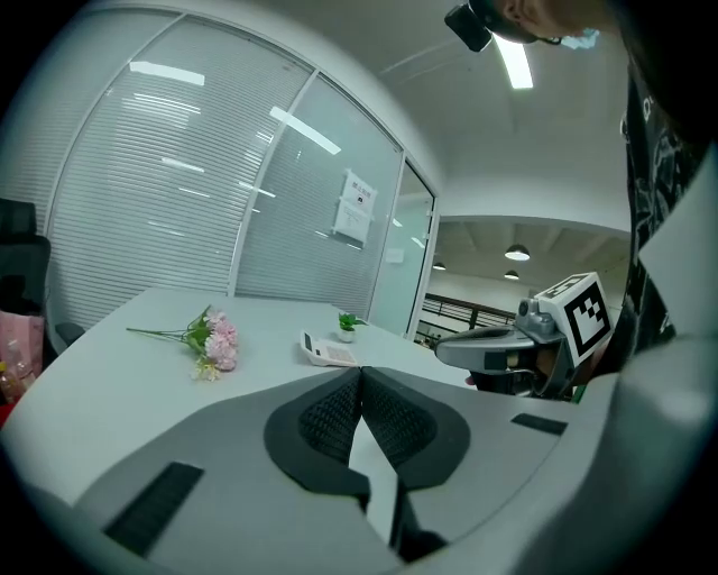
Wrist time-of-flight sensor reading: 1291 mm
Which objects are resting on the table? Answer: A bunch of pink flowers, a calculator and a small green potted plant are resting on the table.
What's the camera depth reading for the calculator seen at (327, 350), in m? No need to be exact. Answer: About 0.4 metres
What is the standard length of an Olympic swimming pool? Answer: 50 metres
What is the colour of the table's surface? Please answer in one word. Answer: White
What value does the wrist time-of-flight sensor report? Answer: The wrist time-of-flight sensor reports 1291 mm.
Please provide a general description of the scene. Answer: The photo shows a white table in an indoor space with glass partition walls fitted with blinds. Several objects, including artificial-looking flowers and a small green plant, rest on the table. A gripper occupies the foreground, and a person stands at the right near another handheld device bearing a black-and-white marker.
